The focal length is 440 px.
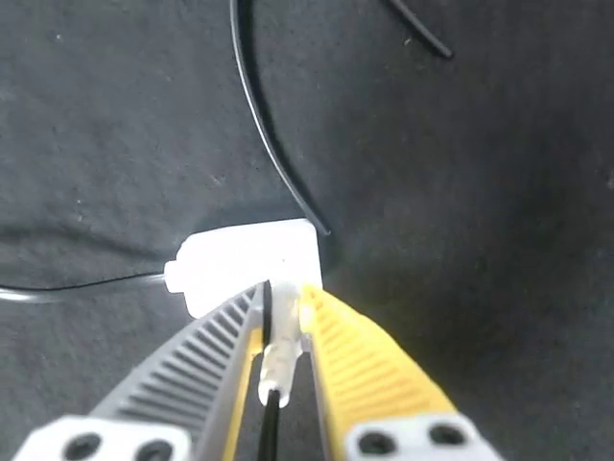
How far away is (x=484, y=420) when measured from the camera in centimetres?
20.3

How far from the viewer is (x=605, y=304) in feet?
0.567

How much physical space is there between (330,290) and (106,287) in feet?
0.291

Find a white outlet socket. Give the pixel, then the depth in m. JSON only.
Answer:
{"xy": [247, 262], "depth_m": 0.151}

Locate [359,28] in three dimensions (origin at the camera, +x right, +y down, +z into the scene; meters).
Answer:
(0.019, -0.058, 0.130)

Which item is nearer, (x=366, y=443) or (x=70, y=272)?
(x=366, y=443)

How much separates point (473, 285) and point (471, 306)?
10 millimetres

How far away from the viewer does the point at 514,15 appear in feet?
0.417

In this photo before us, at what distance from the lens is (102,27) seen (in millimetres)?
131

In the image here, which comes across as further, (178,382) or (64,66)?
(64,66)

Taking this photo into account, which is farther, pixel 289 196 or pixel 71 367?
pixel 71 367

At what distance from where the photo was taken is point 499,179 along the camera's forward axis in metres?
0.150

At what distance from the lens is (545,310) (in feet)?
0.573

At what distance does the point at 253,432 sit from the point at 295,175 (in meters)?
0.133

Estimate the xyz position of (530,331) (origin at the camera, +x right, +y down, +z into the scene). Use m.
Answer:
(0.096, 0.044, 0.179)

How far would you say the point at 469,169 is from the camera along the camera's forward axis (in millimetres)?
149

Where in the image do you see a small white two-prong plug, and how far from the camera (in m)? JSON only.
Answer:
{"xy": [280, 354], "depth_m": 0.126}

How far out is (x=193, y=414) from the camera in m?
0.079

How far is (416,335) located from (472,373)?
3.3 cm
